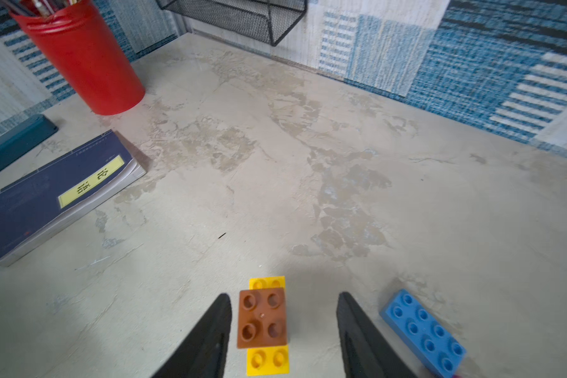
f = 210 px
you need to point at the blue oblong brick @ (424,333) - up or down in your camera picture? down
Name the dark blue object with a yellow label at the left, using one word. Book
Lateral shift needed to align the end effector with the blue oblong brick @ (424,333)? Report lengths in inches. Round it. Just the number. Positive means right. 5
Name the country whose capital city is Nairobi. Nairobi is the capital of Kenya.
How far is the fingertip position from the yellow brick @ (267,362)? Report lengths in inches. Round it. Just the number. 3
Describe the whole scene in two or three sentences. A pale, mottled tabletop holds a few toy building bricks, with black gripper fingers reaching in from the bottom edge around a brown and yellow stack. A dark blue book and a red container holding several items sit to the left. Behind them are a black mesh tray and a blue and white patterned backdrop.
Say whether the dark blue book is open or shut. The dark blue book is shut.
